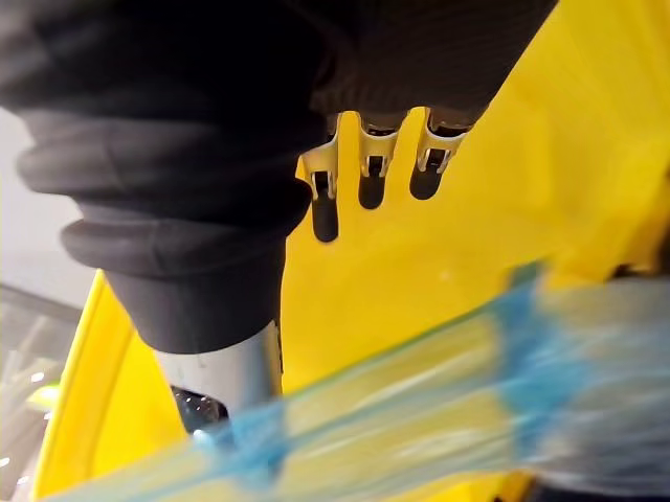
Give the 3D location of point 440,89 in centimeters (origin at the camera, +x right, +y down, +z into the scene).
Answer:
(2.3, -3.5, 6.5)

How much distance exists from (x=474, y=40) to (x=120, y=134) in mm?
55

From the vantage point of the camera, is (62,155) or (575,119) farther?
(575,119)

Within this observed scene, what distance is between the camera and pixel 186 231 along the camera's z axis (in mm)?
48

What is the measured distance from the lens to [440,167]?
14.0cm

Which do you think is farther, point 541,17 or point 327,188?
point 327,188

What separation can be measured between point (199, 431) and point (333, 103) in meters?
0.077

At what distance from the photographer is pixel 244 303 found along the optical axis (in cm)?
6.1

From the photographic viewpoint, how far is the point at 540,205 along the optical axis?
0.220 metres

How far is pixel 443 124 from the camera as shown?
0.372 feet

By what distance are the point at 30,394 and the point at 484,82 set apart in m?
0.264

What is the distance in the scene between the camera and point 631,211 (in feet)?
0.735

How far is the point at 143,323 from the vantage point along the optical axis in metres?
0.060

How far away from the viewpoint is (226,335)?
0.206 feet

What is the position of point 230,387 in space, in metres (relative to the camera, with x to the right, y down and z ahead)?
(-0.021, 0.027, 0.069)

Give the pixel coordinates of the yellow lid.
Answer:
(503, 157)

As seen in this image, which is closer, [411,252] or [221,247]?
[221,247]

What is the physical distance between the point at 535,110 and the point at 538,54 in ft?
0.105
